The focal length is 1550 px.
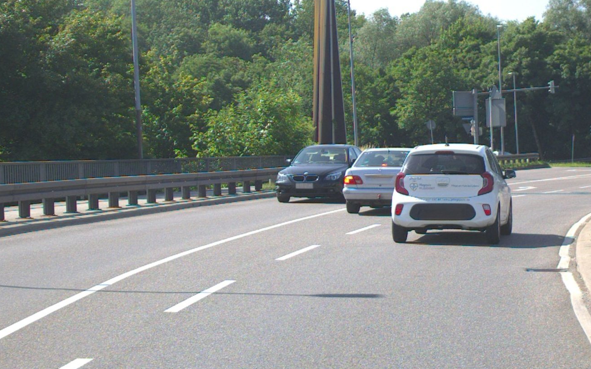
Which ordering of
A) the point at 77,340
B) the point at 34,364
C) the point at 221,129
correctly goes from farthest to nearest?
the point at 221,129 > the point at 77,340 > the point at 34,364

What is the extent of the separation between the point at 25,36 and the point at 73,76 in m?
1.84

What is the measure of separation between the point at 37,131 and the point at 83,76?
4305mm

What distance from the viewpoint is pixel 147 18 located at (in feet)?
145

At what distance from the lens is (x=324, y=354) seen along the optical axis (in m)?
11.4

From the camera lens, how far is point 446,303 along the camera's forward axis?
582 inches

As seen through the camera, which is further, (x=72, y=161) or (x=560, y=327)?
(x=72, y=161)

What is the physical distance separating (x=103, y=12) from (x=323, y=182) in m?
11.6

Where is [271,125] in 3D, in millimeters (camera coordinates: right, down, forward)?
(-863, -2140, 56254)

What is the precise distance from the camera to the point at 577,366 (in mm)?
10746

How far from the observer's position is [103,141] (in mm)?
44006

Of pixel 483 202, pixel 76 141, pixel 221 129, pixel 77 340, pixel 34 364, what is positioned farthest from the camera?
pixel 221 129

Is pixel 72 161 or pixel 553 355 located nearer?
pixel 553 355

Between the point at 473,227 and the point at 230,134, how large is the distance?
32345mm

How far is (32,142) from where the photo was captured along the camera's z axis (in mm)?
47640

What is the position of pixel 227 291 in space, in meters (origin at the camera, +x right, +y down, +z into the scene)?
(-0.70, 1.09, 15.88)

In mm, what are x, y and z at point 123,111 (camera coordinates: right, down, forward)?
(-4892, -2058, 44190)

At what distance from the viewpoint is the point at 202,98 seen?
59350 mm

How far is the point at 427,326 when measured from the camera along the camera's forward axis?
13.0 metres

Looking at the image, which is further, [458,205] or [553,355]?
[458,205]

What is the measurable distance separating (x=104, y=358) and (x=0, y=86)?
32.3m

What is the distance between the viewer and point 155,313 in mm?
14066

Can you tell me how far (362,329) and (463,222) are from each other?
9632 mm
